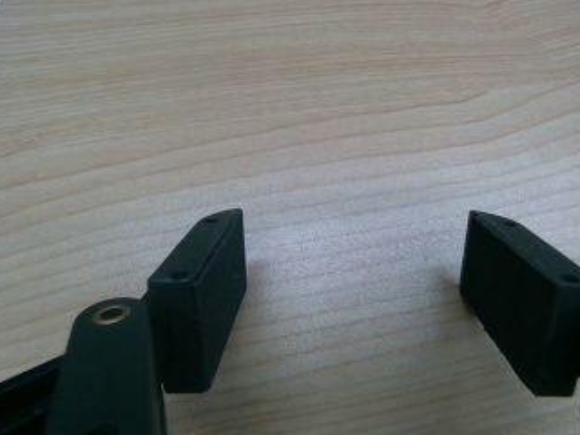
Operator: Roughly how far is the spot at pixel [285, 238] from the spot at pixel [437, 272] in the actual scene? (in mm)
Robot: 45
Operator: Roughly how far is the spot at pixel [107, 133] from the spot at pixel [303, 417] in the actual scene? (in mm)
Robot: 112
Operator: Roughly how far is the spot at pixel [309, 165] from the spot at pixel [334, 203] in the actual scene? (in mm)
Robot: 16
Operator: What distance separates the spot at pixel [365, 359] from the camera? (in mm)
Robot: 100
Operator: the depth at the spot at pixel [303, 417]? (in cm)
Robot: 9.5
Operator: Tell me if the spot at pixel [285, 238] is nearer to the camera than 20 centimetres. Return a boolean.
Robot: true
